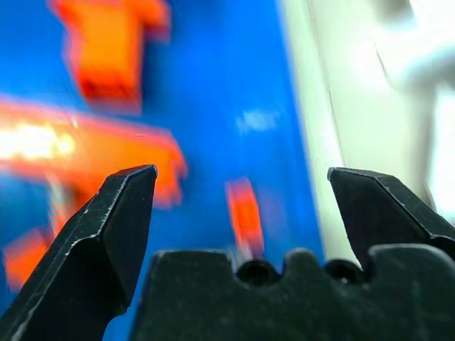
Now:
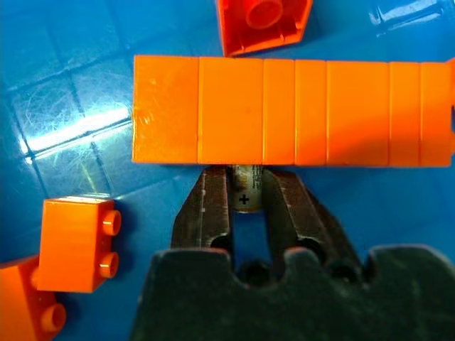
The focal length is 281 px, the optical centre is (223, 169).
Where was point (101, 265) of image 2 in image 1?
out of view
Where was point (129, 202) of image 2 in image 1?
out of view
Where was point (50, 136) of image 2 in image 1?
out of view
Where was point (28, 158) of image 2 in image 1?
out of view
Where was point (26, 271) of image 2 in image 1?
out of view
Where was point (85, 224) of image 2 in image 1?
out of view
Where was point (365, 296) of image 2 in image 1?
on the gripper
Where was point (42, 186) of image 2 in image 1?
out of view
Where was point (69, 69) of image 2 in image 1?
out of view
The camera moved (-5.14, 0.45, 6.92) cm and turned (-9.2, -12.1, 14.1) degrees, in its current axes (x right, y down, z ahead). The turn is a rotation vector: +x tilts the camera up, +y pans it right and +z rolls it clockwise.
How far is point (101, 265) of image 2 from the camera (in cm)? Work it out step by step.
Match in image 1: out of view, so can't triangulate
Depth by eye ~ 9.2 cm
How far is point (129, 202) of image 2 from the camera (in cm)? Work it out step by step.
Match in image 1: out of view, so can't triangulate
Depth by eye ~ 10.6 cm
